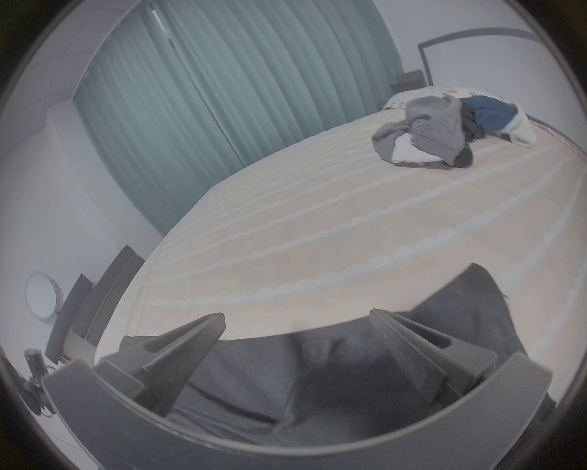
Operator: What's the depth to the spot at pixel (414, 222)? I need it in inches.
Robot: 6.6 in
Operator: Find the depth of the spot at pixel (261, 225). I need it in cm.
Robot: 33.1 cm
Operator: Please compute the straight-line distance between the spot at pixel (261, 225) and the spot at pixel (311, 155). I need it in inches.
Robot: 16.6 in
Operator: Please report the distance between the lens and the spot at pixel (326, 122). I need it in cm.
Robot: 113.9 cm
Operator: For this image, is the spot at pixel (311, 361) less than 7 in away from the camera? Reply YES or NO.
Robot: YES
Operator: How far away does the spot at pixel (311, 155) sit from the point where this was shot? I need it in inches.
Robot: 23.4 in
